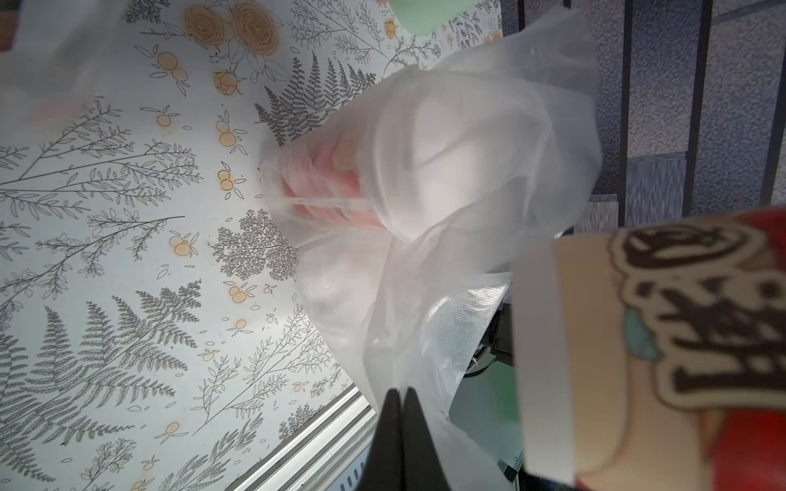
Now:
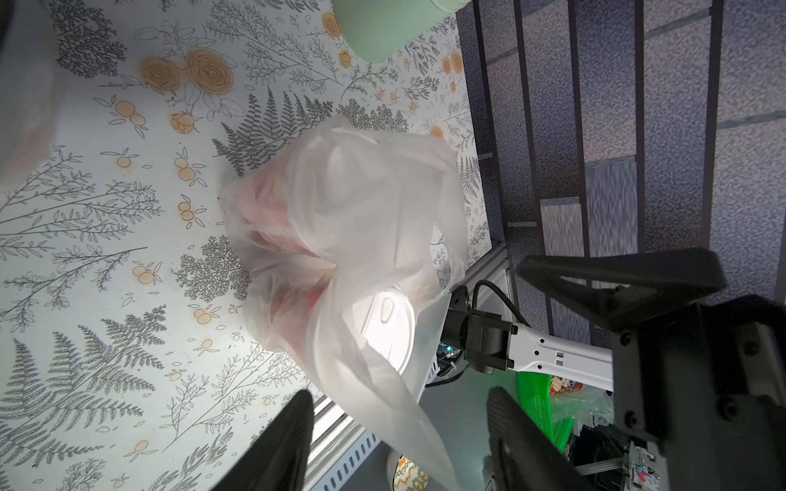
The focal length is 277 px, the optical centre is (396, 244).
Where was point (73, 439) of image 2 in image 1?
[103, 417]
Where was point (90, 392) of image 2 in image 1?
[123, 368]
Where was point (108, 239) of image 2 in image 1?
[145, 204]
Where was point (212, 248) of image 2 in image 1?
[250, 223]
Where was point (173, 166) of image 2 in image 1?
[214, 130]
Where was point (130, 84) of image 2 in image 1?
[173, 33]
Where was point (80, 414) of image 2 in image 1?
[112, 391]
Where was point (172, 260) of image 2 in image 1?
[209, 232]
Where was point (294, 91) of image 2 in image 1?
[338, 58]
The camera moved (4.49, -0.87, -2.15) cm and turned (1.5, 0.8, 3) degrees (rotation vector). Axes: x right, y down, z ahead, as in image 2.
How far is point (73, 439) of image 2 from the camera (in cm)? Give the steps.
Same point in image 1: (103, 417)
Lens distortion: small, but non-square pixels can throw off triangulation
Depth ≈ 21.7 cm
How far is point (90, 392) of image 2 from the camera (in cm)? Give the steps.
Same point in image 1: (123, 368)
Lens distortion: small, but non-square pixels can throw off triangulation
Depth ≈ 22.3 cm
